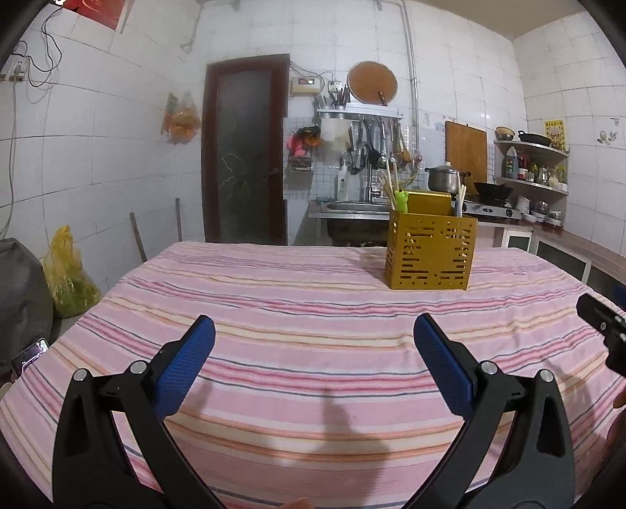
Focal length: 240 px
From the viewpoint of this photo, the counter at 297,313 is 315 mm away.
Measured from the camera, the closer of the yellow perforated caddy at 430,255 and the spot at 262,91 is the yellow perforated caddy at 430,255.
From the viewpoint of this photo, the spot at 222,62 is 1369 mm away.
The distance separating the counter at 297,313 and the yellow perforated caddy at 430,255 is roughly 236 mm.
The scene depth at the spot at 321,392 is 190 mm.
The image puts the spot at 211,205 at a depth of 1724 mm.
